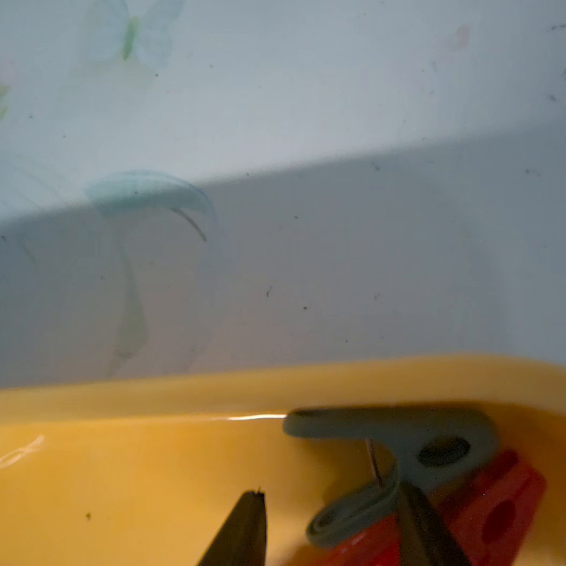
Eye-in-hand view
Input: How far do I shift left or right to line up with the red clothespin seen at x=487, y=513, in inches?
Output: 1.7 inches right
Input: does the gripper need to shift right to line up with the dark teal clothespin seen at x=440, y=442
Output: yes
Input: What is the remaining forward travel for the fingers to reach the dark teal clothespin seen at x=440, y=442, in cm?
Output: about 1.0 centimetres
